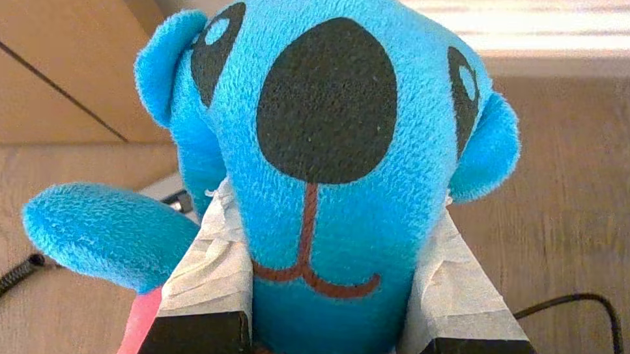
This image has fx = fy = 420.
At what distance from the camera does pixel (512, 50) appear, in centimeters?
65.9 cm

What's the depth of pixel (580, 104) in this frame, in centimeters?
69.8 cm

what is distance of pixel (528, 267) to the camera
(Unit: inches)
24.9 in

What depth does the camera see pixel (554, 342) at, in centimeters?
60.7 cm

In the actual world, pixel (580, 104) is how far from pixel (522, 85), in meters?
0.092 m

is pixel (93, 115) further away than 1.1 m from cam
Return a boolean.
false

